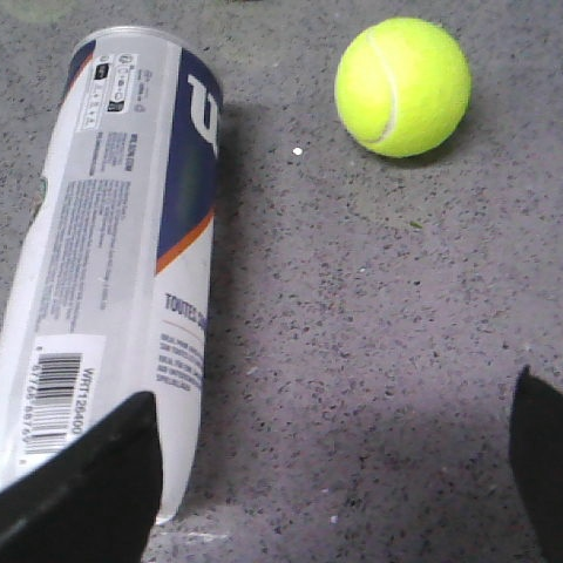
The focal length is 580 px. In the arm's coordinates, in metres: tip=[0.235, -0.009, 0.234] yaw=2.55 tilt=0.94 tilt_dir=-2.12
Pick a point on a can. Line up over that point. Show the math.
Can: at (106, 321)
Going straight down, the gripper lands at: (359, 531)
Offset right in the image ≈ -0.083 m
Offset up in the image ≈ 0.057 m
Image right, in the arm's axes = (cos(yaw), sin(yaw)) = (cos(2.55), sin(2.55)) = (-0.830, 0.558)
Image up, in the arm's axes = (-sin(yaw), cos(yaw)) = (-0.558, -0.830)
Move = offset right × image right + offset up × image up = -0.083 × (-0.830, 0.558) + 0.057 × (-0.558, -0.830) = (0.037, -0.094) m
New position = tip + move = (0.235, -0.009) + (0.037, -0.094) = (0.272, -0.103) m
Distance to move = √(0.037² + (-0.094)²) = 0.101 m
Lined up already (within 0.02 m)? 0.101 ≥ 0.02, so no
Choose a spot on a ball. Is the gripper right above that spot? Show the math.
Ball: at (402, 87)
Going straight down, the gripper lands at: (359, 531)
Offset right in the image ≈ 0.028 m
Offset up in the image ≈ 0.175 m
Image right, in the arm's axes = (cos(yaw), sin(yaw)) = (cos(2.55), sin(2.55)) = (-0.830, 0.558)
Image up, in the arm's axes = (-sin(yaw), cos(yaw)) = (-0.558, -0.830)
Move = offset right × image right + offset up × image up = 0.028 × (-0.830, 0.558) + 0.175 × (-0.558, -0.830) = (-0.121, -0.130) m
New position = tip + move = (0.235, -0.009) + (-0.121, -0.130) = (0.114, -0.139) m
Distance to move = √((-0.121)² + (-0.130)²) = 0.178 m
Lined up (within 0.02 m)? 0.178 ≥ 0.02, so no
